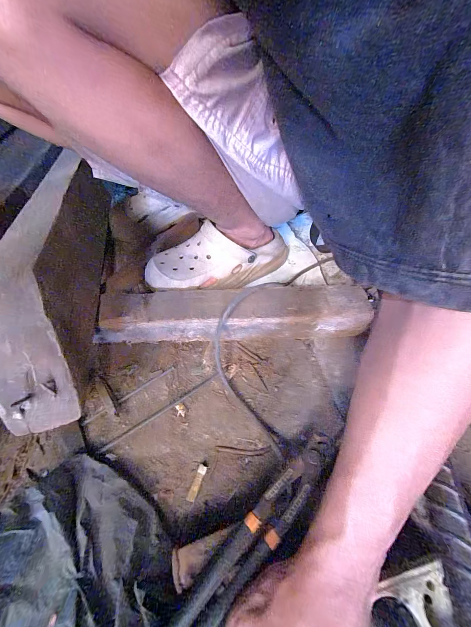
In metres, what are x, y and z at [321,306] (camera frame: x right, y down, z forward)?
(0.129, -0.011, 0.390)

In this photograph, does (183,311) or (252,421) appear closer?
(252,421)

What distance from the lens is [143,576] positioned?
9.02 inches

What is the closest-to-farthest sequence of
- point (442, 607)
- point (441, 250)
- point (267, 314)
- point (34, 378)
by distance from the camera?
point (441, 250) < point (442, 607) < point (34, 378) < point (267, 314)

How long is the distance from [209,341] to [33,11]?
35.8cm

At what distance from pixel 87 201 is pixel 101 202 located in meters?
0.029

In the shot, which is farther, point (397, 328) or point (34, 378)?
point (34, 378)

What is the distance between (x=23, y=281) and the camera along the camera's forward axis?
28.4 centimetres

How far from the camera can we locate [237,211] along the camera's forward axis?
0.362 m

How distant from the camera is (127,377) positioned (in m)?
0.396

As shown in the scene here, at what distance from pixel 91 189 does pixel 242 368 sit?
0.501 metres

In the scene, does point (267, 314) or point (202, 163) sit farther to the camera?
point (267, 314)

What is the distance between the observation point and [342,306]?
0.392 m

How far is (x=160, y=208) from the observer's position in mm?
615

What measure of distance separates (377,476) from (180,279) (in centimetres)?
37.3

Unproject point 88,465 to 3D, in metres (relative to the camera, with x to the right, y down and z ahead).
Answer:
(-0.171, 0.177, 0.301)

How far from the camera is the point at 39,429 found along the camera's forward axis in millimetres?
285

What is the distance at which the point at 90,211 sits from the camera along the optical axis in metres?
0.563

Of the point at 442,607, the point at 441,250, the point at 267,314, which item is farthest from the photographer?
the point at 267,314

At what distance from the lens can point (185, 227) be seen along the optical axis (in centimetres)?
64.2

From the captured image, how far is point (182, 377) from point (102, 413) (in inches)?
4.60

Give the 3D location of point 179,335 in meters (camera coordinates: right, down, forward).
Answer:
(-0.089, 0.036, 0.415)

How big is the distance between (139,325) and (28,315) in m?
0.140
